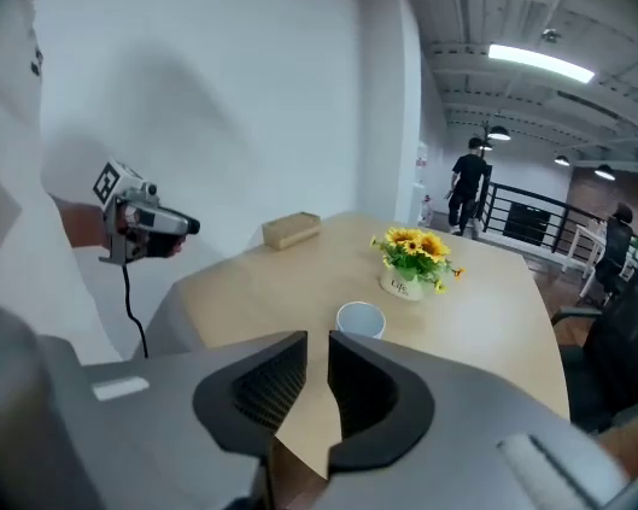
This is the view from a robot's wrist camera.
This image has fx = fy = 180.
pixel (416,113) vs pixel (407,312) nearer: pixel (407,312)
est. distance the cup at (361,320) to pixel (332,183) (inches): 32.9
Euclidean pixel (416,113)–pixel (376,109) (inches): 16.4
